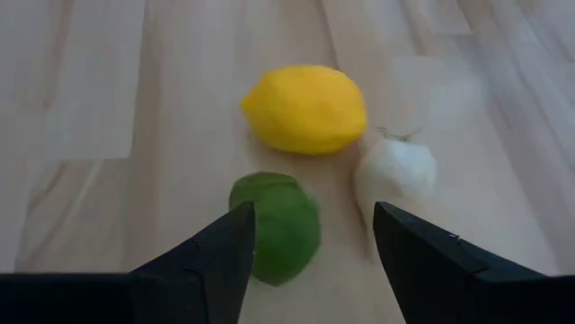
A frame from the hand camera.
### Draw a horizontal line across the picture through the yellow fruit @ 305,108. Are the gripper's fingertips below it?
yes

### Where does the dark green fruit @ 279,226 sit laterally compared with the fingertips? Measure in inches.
left: 0.6 inches

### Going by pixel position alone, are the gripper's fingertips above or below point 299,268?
above

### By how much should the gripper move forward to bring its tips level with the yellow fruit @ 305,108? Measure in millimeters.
50 millimeters

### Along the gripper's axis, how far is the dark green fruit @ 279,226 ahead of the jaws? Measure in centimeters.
1.5 centimeters

